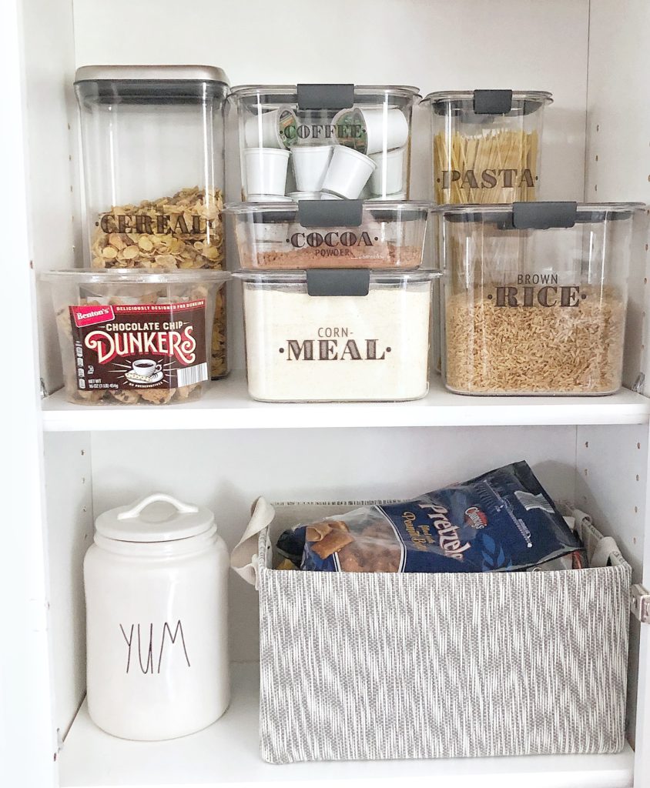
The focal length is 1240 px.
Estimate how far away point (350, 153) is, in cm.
123.2
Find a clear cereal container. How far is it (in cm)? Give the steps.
Pixel: (155, 171)
Edges: (136, 65), (215, 378)
Apparent size = √((215 - 136)² + (378 - 65)²) = 323 px
Actual size ≈ 33.8 cm
Depth = focal length · actual size / apparent size = 1240 · 33.8 / 323 = 129.8 cm
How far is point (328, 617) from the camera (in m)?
1.225
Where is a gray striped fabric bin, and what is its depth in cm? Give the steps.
Pixel: (442, 659)
Edges: (262, 659), (624, 659)
Apparent size = 624 - 262 = 362 px
Actual size ≈ 36.0 cm
Depth = focal length · actual size / apparent size = 1240 · 36.0 / 362 = 123.3 cm
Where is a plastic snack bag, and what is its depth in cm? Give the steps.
Pixel: (443, 530)
Edges: (278, 547), (561, 519)
Apparent size = √((561 - 278)² + (547 - 519)²) = 284 px
Actual size ≈ 29.7 cm
Depth = focal length · actual size / apparent size = 1240 · 29.7 / 284 = 129.7 cm
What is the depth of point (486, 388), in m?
1.226
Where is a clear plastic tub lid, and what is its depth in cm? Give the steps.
Pixel: (537, 215)
Edges: (433, 212), (644, 208)
Apparent size = √((644 - 433)² + (212 - 208)²) = 211 px
Actual size ≈ 20.4 cm
Depth = focal length · actual size / apparent size = 1240 · 20.4 / 211 = 119.9 cm
